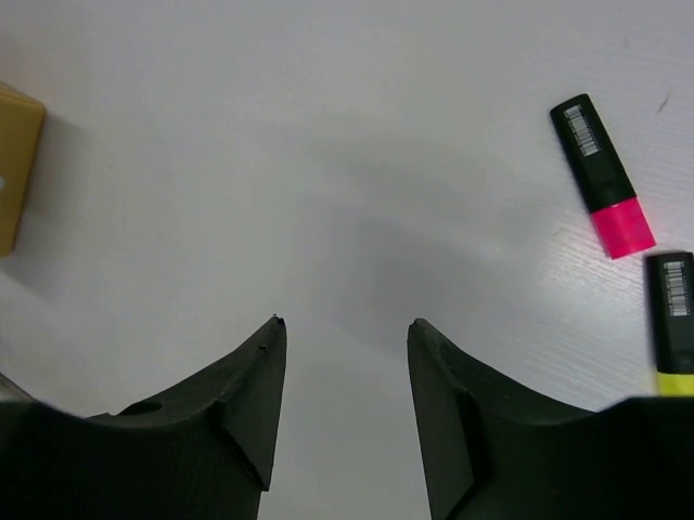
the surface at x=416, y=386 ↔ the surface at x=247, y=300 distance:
276mm
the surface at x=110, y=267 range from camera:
442mm
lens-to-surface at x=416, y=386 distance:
130mm
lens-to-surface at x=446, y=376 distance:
93mm
